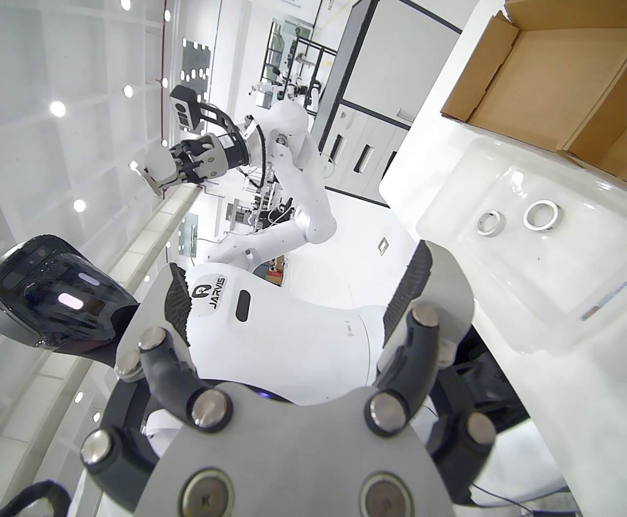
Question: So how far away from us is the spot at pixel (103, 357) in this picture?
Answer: About 0.42 m.

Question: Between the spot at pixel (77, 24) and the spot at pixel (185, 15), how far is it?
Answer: roughly 2.18 m

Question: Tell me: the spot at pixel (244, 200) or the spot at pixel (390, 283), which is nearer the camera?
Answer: That would be the spot at pixel (390, 283).

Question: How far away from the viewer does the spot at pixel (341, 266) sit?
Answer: It's about 2.82 m away.

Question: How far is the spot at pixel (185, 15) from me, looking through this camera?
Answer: Its depth is about 4.23 m.

